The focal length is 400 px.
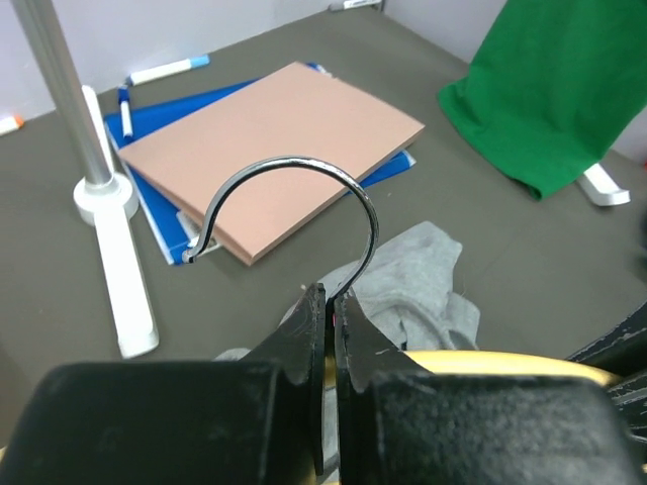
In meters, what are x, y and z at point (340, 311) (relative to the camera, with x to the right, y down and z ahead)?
(0.003, 0.019, 0.112)

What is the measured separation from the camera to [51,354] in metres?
0.340

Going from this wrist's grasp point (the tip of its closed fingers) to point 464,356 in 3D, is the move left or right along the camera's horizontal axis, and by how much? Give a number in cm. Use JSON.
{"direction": "right", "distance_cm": 4.6}

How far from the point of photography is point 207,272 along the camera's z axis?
402 millimetres

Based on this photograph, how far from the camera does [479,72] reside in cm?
55.5

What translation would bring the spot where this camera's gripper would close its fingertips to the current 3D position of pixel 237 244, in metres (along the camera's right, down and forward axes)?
(-0.088, -0.018, 0.226)

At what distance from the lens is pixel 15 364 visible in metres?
0.332

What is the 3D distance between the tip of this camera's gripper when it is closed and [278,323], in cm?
24.3

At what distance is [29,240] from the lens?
39.8cm

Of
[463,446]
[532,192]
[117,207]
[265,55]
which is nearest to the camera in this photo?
[463,446]

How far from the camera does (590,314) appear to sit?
0.427 metres

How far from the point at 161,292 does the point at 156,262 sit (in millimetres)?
36

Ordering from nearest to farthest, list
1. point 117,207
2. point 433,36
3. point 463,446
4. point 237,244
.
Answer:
point 463,446 < point 237,244 < point 117,207 < point 433,36

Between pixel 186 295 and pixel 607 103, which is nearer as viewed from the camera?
pixel 186 295

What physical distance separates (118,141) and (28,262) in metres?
0.174

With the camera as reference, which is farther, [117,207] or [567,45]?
[567,45]

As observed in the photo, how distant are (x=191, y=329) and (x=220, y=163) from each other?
0.624 ft

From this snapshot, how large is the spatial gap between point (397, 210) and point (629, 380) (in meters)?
0.338

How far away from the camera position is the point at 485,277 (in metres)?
0.439

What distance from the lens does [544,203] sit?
516 mm

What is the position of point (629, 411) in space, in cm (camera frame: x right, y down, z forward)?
(12.1, 6.8, 15.8)

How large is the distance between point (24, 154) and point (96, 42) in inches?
6.48

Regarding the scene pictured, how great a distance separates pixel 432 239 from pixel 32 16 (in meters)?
0.360

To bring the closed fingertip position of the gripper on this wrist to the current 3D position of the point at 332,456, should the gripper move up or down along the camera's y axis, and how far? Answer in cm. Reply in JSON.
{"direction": "down", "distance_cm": 15.2}

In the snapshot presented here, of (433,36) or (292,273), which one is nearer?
(292,273)

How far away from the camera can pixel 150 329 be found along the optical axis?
1.116 feet

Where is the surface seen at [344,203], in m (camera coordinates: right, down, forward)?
(0.019, -0.047, 0.476)
